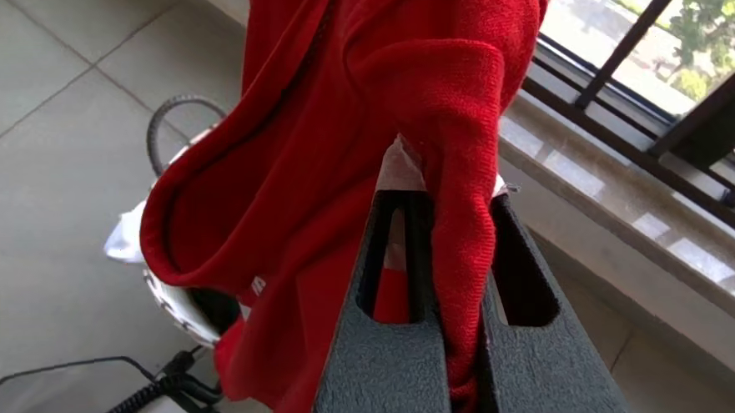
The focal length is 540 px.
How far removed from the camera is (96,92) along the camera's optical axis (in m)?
1.16

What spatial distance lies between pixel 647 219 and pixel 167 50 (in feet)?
3.38

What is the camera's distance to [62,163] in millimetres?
1096

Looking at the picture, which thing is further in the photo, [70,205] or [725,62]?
[70,205]

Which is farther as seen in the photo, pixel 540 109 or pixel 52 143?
pixel 52 143

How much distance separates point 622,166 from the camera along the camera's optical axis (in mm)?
859

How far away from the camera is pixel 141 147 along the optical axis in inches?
44.17

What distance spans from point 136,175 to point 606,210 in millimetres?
877

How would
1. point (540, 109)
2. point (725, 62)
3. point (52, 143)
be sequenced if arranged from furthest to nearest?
point (52, 143) > point (540, 109) > point (725, 62)

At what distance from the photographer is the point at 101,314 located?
0.99 meters

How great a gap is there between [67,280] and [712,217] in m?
1.11

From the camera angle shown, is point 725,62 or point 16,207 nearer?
point 725,62

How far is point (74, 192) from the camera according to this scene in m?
1.08

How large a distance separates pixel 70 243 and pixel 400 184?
108.4 cm

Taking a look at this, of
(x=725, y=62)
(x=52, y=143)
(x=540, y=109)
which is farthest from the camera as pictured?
(x=52, y=143)

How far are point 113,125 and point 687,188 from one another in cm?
107.3

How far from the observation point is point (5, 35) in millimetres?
1194

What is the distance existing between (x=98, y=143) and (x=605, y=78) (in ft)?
3.15

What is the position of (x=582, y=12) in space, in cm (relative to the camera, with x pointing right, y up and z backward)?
(32.3, 29.2, -78.4)

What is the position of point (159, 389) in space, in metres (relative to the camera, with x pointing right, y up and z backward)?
(-0.257, -0.226, -0.700)

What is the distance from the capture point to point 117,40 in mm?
1213

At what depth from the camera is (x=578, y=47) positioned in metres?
0.85

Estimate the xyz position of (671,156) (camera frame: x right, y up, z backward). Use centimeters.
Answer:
(46.5, 7.7, -80.5)
